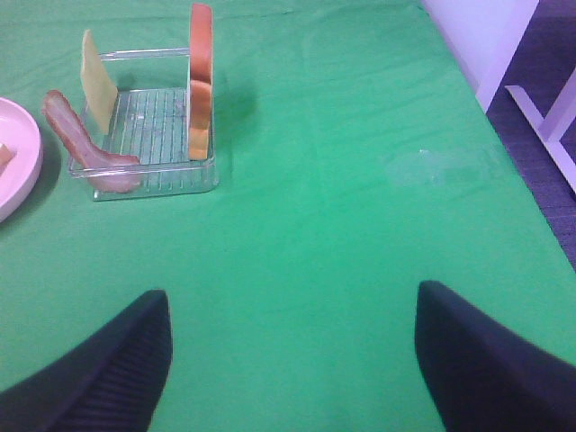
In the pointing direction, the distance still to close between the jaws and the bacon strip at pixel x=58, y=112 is 30.5 centimetres.
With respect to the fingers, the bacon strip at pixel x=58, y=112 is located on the left.
